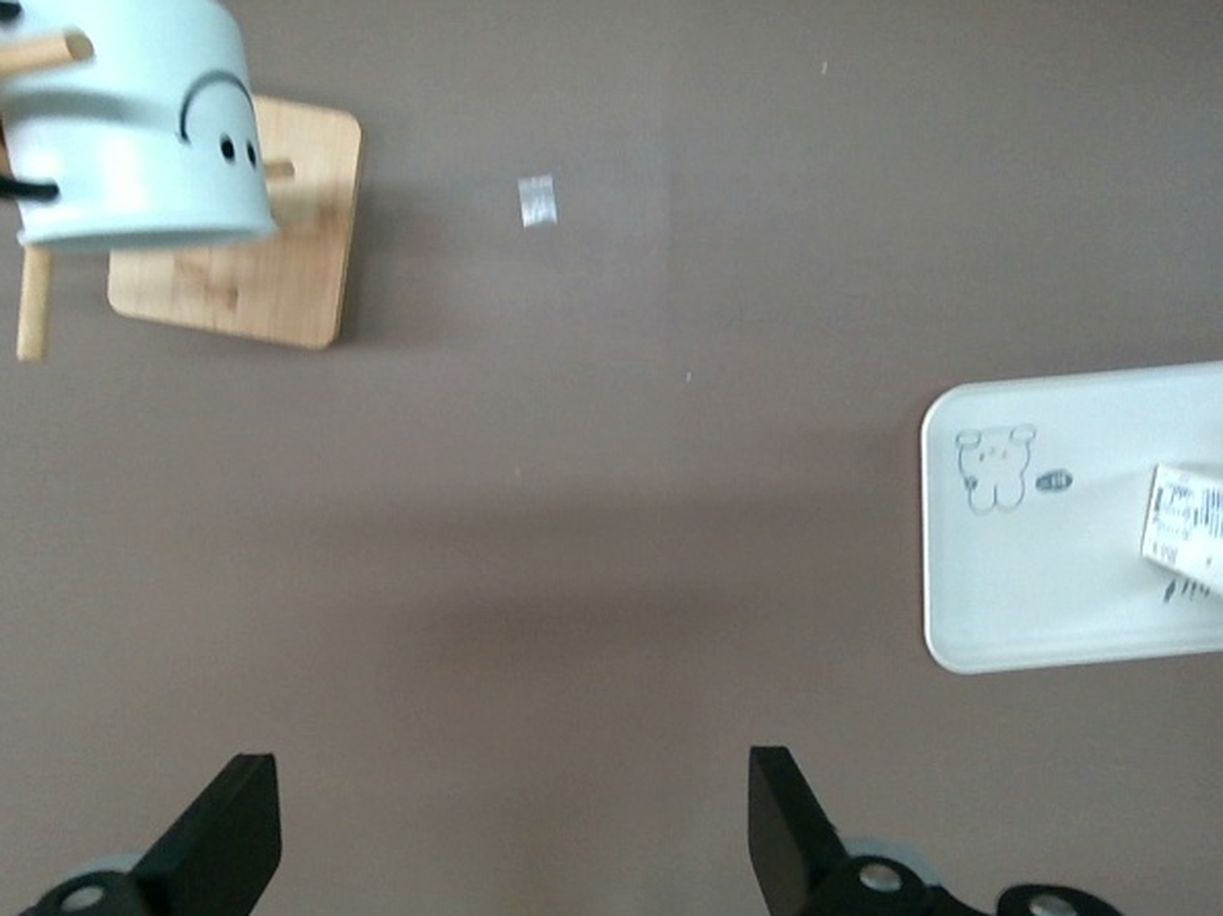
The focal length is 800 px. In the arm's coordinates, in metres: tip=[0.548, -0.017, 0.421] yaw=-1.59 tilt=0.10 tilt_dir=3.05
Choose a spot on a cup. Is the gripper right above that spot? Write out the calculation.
Cup: pixel (135, 143)
Spot straight below the gripper: (559, 445)
Error right in the image ≈ -0.140 m
Error up in the image ≈ 0.154 m
Image right, in the arm's axes = (cos(yaw), sin(yaw)) = (cos(-1.59), sin(-1.59)) = (-0.019, -1.000)
Image up, in the arm's axes = (-sin(yaw), cos(yaw)) = (1.000, -0.019)
Move = error right × image right + error up × image up = -0.140 × (-0.019, -1.000) + 0.154 × (1.000, -0.019) = (0.157, 0.137) m
Target = tip + move = (0.548, -0.017) + (0.157, 0.137) = (0.705, 0.120) m
Length of the move = √(0.157² + 0.137²) = 0.208 m
Lined up (within 0.02 m)? 0.208 ≥ 0.02, so no
